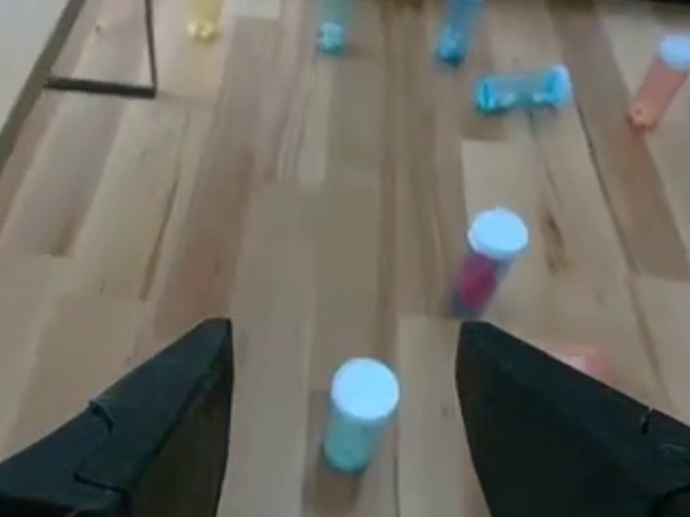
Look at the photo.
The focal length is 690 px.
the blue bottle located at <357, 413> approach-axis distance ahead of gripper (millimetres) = 130
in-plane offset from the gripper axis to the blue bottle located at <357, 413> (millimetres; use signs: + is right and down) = (13, 100)
